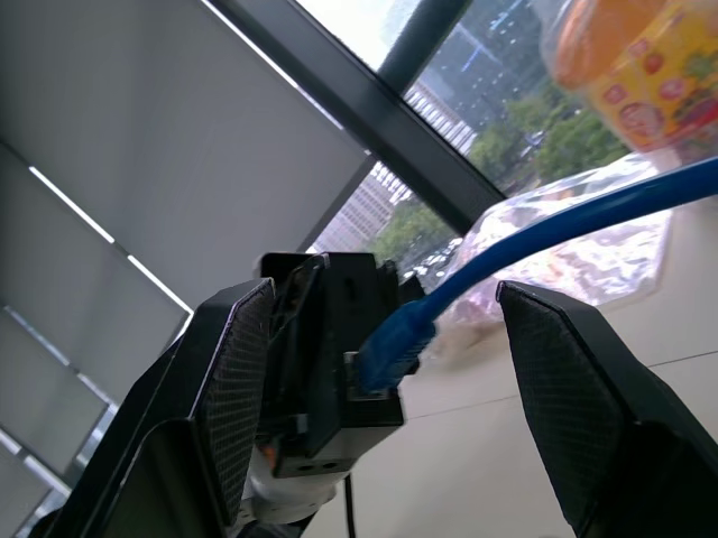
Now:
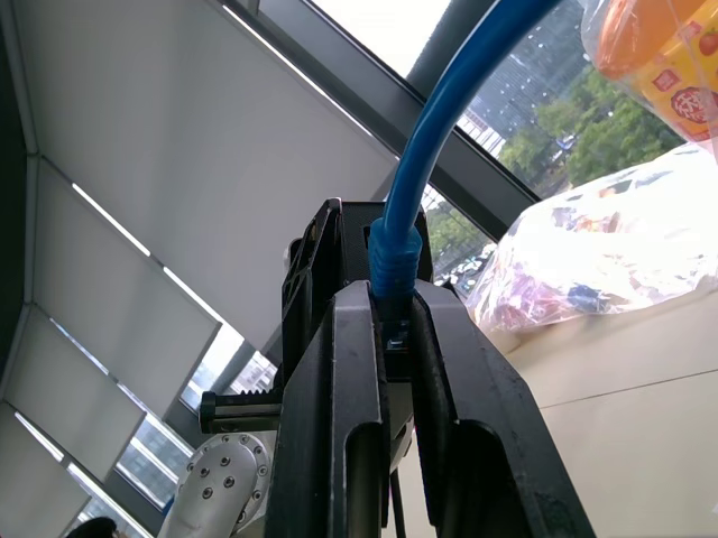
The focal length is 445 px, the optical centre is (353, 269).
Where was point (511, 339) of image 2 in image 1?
[471, 334]
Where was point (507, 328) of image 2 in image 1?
[468, 324]
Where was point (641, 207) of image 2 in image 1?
hidden
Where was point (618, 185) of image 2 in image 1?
[575, 188]
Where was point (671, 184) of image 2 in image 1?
hidden
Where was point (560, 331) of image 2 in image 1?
hidden
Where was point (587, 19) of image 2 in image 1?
[546, 31]
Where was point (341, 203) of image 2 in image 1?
moved
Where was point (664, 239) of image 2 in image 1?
[613, 242]
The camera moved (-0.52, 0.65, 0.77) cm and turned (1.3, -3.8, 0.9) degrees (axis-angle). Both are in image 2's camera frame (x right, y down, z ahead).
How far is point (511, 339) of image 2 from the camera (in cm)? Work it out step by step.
Match in image 1: (471, 334)
Lens distortion: small
With the camera's turn undone = (471, 334) rotated by (-1.3, 3.8, -0.9) degrees = (505, 344)
Parallax in x = 505 − 511 = -6 px, too small to triangulate
Depth by eye ≈ 51.4 cm
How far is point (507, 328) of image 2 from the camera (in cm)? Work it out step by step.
Match in image 1: (468, 324)
Lens distortion: small
With the camera's turn undone = (468, 324) rotated by (-1.3, 3.8, -0.9) degrees = (501, 333)
Parallax in x = 501 − 507 = -6 px, too small to triangulate
Depth by eye ≈ 51.3 cm
